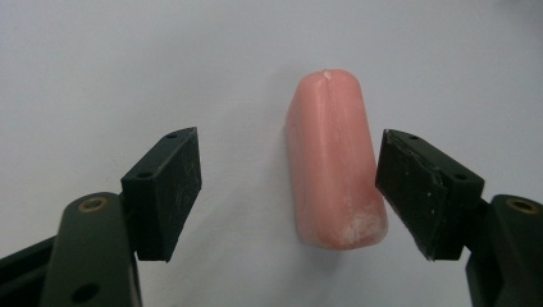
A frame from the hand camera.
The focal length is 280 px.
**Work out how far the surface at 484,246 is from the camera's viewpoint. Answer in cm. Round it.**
7

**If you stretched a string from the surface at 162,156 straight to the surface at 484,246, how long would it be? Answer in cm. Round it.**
9

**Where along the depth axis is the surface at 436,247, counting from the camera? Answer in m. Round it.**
0.08

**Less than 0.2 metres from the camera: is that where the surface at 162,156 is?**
Yes.

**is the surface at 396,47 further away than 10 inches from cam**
No.

